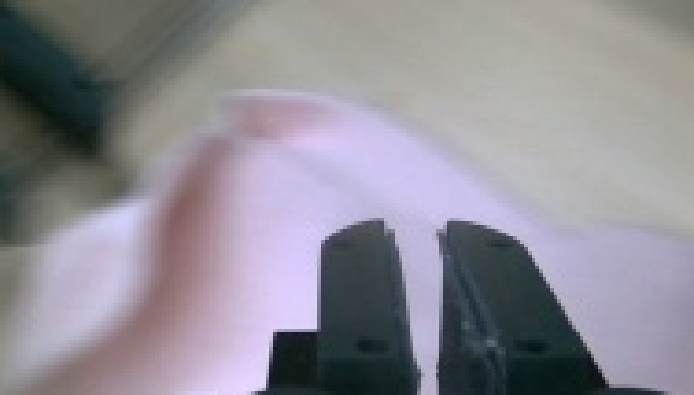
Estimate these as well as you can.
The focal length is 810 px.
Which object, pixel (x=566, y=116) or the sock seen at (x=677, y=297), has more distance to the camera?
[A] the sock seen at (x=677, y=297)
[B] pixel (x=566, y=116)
B
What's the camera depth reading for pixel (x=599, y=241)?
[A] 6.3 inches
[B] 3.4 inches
A
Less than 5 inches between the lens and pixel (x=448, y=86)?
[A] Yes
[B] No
B
